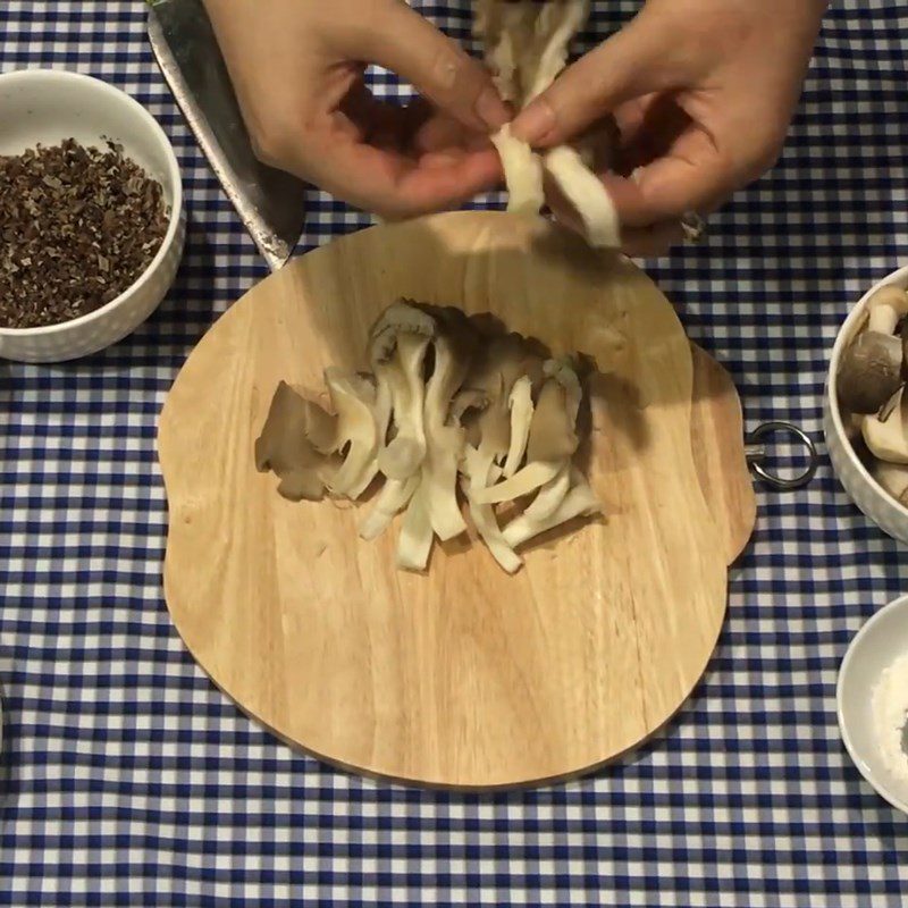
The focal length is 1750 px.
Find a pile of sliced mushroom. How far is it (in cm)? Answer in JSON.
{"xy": [439, 434], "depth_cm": 76.9}
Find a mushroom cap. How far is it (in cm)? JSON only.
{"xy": [289, 447], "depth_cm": 76.3}
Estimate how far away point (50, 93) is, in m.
0.81
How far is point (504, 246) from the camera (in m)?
0.80
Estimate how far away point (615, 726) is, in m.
0.75
